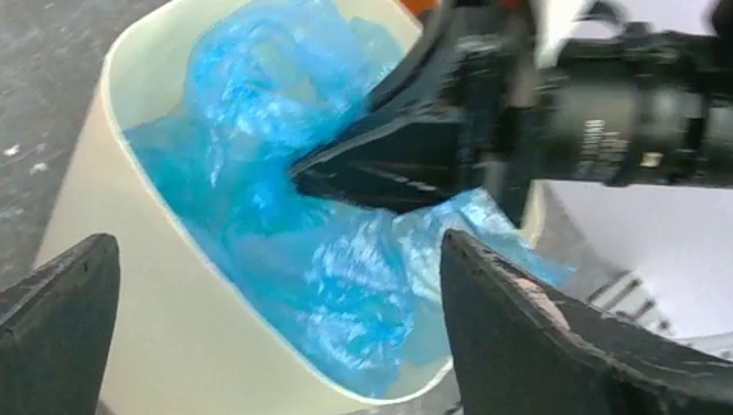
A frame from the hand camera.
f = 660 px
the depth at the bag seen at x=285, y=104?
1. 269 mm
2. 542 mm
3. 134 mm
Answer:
1
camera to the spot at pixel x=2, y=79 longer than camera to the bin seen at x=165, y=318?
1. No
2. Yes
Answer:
2
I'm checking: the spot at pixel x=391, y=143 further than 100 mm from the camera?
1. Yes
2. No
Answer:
1
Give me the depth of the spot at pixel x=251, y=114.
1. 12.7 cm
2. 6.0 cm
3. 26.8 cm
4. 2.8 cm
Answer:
3
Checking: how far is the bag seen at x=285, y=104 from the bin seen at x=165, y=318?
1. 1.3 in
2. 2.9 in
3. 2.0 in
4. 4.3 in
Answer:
4
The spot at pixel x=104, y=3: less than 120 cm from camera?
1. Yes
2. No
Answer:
1
